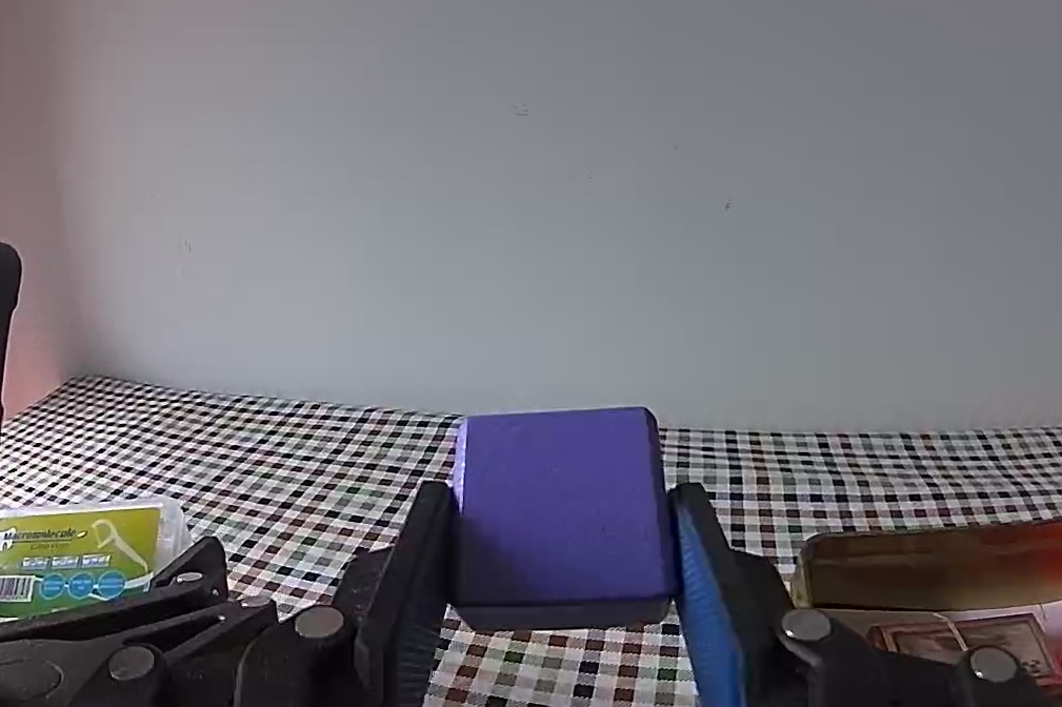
Question: If the image were rotated a full 360 degrees, which side would the gold tin tray at (x=997, y=564) be on, right or left?
Answer: right

Question: Which border of the image, left or right, is farther from the gold tin tray at (x=997, y=564)?
Answer: left

